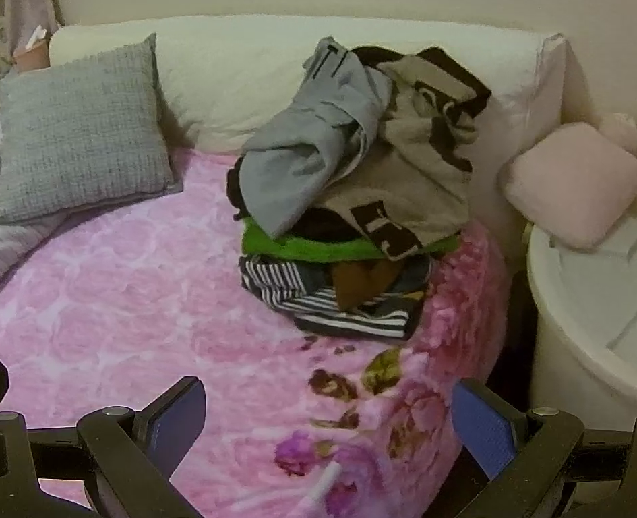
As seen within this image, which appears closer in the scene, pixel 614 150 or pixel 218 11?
pixel 614 150

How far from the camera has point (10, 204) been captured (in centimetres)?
84.5

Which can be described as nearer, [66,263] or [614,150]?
[614,150]

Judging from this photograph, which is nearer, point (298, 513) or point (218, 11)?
point (298, 513)

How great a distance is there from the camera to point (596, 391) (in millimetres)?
565

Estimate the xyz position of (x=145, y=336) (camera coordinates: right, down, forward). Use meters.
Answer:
(-0.254, 0.114, 0.709)

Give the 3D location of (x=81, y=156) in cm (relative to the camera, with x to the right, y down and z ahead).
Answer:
(-45.2, -19.6, 87.4)

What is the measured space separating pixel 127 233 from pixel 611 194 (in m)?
0.834

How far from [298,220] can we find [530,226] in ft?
1.283

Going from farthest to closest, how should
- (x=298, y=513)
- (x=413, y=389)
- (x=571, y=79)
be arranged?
(x=571, y=79), (x=413, y=389), (x=298, y=513)

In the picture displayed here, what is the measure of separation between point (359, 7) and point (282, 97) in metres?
0.244

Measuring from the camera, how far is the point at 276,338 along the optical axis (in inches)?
26.14

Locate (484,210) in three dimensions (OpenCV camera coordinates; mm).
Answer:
(275, -80, 800)

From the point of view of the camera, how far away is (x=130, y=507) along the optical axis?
0.061 meters

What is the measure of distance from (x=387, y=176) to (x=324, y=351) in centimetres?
24.1

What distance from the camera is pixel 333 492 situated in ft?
1.658

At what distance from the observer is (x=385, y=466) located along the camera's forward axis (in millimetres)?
564

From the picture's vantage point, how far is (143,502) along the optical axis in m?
0.062

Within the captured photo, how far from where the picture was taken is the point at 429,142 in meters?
0.660

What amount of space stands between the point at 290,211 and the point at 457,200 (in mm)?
231

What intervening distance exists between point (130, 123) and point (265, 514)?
743mm

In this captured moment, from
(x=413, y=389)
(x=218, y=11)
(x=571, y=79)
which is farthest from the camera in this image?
(x=218, y=11)

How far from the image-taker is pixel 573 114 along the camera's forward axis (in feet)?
2.589
